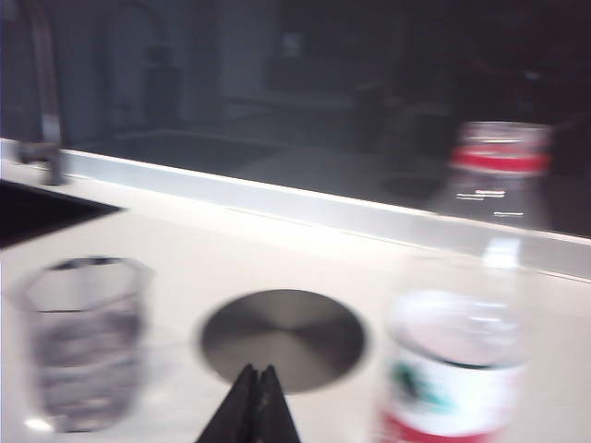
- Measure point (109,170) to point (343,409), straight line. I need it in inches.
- That's roughly 29.1 inches.
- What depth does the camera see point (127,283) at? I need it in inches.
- Maybe 11.6 inches.
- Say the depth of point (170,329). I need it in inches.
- Roughly 16.2 inches.
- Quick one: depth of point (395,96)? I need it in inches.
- The camera is 24.2 inches from point (395,96).
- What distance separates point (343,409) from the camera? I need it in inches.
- That's 12.9 inches.
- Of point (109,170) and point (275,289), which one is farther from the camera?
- The farther one is point (109,170).
